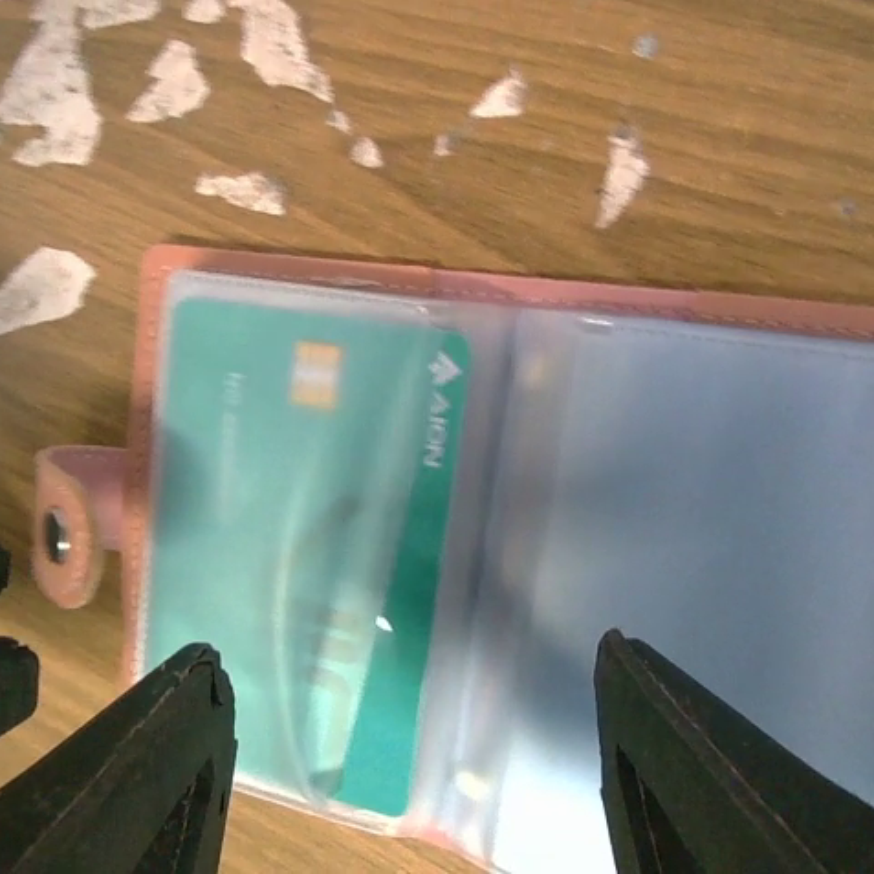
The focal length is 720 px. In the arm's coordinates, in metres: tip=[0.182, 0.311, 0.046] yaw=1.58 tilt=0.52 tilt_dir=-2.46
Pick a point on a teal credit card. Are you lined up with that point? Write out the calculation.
Teal credit card: at (308, 426)
Going straight down, the gripper lands at: (473, 616)
Offset right in the image ≈ -0.026 m
Offset up in the image ≈ 0.034 m
Image right, in the arm's axes = (cos(yaw), sin(yaw)) = (cos(1.58), sin(1.58)) = (-0.009, 1.000)
Image up, in the arm's axes = (-sin(yaw), cos(yaw)) = (-1.000, -0.009)
Move = offset right × image right + offset up × image up = -0.026 × (-0.009, 1.000) + 0.034 × (-1.000, -0.009) = (-0.034, -0.026) m
Target = tip + move = (0.182, 0.311) + (-0.034, -0.026) = (0.148, 0.285) m
Length of the move = √((-0.034)² + (-0.026)²) = 0.043 m
Lined up (within 0.02 m)? 0.043 ≥ 0.02, so no
